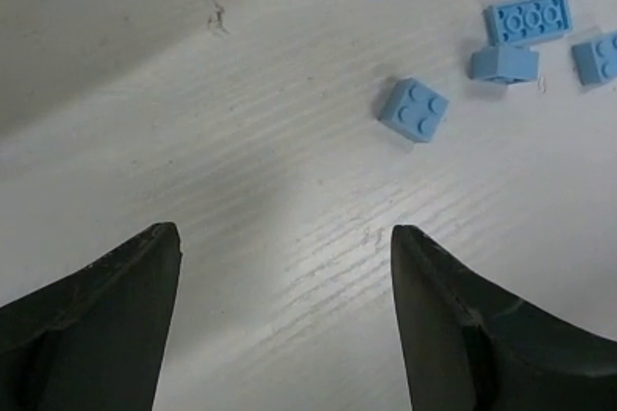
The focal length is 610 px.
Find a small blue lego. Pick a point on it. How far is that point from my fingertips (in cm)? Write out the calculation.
Where the fingertips would meet: pixel (292, 239), depth ~ 14.9 cm
Small blue lego: pixel (414, 110), depth ~ 19.7 cm
Ahead = object depth - fingertip depth = 19.7 - 14.9 = 4.8 cm
Right of the fingertips ~ 3.8 cm
Down from the fingertips ~ -3.6 cm
Total distance = sqrt(ahead**2 + right**2 + down**2) = sqrt(4.8**2 + 3.8**2 + (-3.6)**2) = 7.1 cm
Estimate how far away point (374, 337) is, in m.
0.206
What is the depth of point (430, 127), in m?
0.197
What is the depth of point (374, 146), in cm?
20.3
